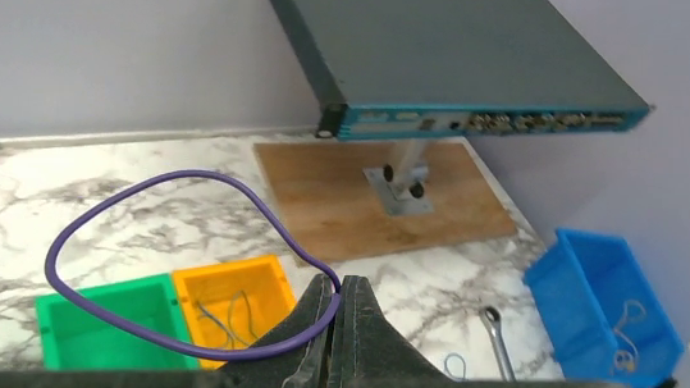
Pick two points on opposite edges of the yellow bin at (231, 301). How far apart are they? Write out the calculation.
Real size ≈ 11.7 cm
Edges: (183, 314), (292, 295)
Size in pixels = √((292 − 183)² + (314 − 295)²) = 111 px
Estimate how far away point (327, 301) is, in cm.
11.8
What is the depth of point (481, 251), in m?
0.855
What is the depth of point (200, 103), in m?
0.725
